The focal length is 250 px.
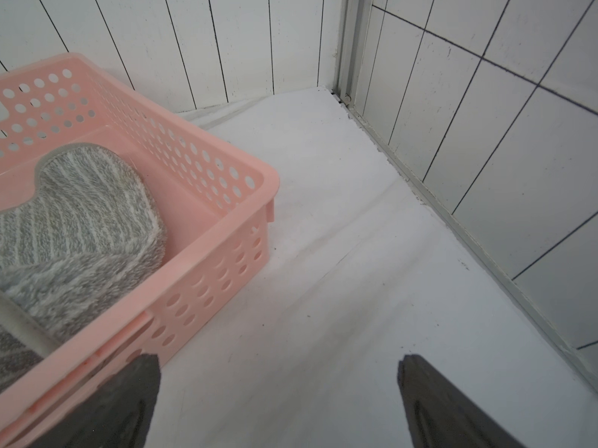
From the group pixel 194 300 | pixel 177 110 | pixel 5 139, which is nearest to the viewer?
pixel 194 300

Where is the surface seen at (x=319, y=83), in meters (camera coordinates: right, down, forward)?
(0.034, -0.219, 0.426)

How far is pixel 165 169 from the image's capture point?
10.23 inches

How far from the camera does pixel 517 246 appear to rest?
0.242 m

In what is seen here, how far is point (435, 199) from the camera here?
1.050 feet

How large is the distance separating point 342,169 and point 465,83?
0.136 m

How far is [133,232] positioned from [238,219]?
0.420 feet

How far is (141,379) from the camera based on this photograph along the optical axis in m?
0.082

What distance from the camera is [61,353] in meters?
0.084

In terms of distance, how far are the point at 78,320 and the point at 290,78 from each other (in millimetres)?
399

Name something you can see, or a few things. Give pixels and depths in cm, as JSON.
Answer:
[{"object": "dishcloth", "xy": [57, 228], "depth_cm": 21.4}, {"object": "basket", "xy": [209, 279], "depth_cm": 14.5}]

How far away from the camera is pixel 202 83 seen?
369mm

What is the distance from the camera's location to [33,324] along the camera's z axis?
0.107 m

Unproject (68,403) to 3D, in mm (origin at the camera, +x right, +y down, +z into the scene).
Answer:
(-100, 72, 103)

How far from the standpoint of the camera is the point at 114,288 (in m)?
0.143

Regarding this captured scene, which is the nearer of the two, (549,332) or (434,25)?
(549,332)

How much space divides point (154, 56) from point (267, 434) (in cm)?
41.3

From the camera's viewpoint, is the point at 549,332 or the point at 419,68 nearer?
the point at 549,332
